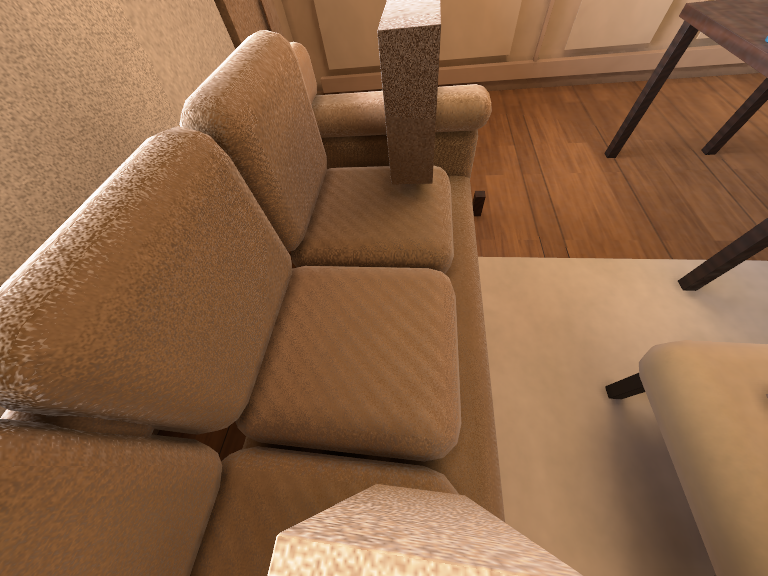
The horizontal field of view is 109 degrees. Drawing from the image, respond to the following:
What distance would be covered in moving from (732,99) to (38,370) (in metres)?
4.09

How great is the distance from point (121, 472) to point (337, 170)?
1.21m

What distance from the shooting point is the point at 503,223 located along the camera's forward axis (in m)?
1.76

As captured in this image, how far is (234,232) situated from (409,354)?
544 mm

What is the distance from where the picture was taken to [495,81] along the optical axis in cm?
262.6

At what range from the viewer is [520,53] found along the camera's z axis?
8.135 feet

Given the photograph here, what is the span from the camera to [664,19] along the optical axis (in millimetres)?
2213

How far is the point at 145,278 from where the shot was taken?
447 millimetres

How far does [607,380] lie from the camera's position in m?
1.20

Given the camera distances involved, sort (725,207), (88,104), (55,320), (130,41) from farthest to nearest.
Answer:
(725,207) → (130,41) → (88,104) → (55,320)

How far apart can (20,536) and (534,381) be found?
142.3 cm

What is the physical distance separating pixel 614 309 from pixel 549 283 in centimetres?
30.8

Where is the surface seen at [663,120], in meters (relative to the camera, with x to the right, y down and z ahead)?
(2.204, -1.321, 2.165)

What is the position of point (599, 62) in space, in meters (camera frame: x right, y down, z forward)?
(1.884, -1.971, 2.401)

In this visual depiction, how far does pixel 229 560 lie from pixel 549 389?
1.23 m

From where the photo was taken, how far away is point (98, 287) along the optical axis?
1.298 feet

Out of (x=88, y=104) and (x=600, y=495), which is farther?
(x=600, y=495)

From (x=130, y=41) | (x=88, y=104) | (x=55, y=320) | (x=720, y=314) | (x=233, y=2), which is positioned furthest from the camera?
(x=233, y=2)

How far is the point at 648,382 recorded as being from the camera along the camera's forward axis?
2.897 ft

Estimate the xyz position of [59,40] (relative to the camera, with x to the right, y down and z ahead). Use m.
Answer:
(-0.906, -0.691, 0.767)

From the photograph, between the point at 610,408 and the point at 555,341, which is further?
the point at 555,341

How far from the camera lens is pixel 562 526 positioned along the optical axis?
0.96 metres

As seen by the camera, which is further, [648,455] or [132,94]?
[648,455]
